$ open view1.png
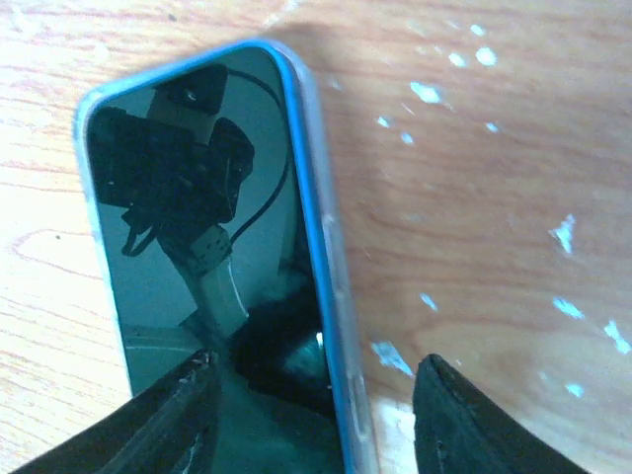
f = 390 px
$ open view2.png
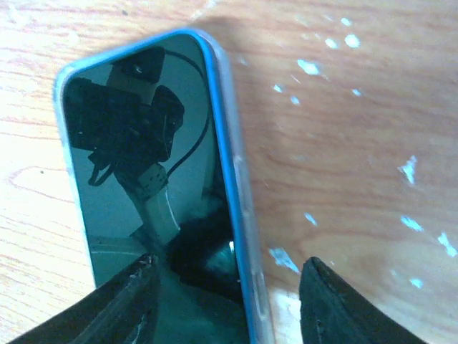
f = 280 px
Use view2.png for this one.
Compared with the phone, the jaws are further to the right in the image.
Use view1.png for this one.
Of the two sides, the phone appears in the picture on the left.
